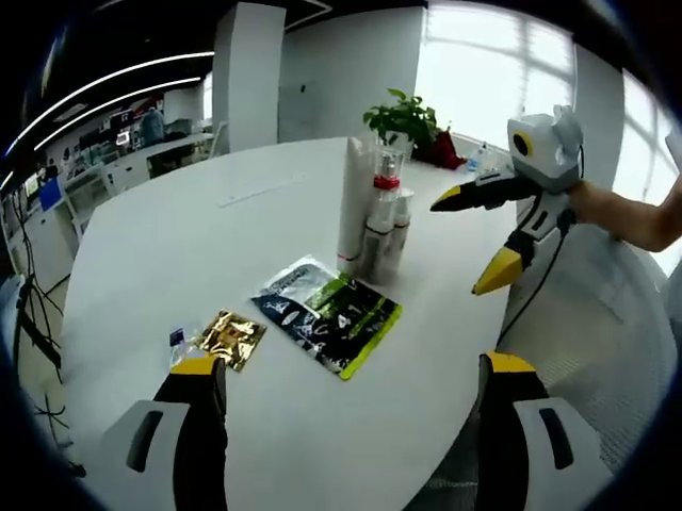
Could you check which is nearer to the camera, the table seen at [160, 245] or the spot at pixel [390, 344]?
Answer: the spot at pixel [390, 344]
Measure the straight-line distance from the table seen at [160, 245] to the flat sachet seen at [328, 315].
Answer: 35.6 centimeters
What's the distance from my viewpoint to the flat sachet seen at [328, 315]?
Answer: 25.0 centimeters
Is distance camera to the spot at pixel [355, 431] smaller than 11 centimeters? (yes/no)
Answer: no
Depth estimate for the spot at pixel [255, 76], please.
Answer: 196.6 centimeters
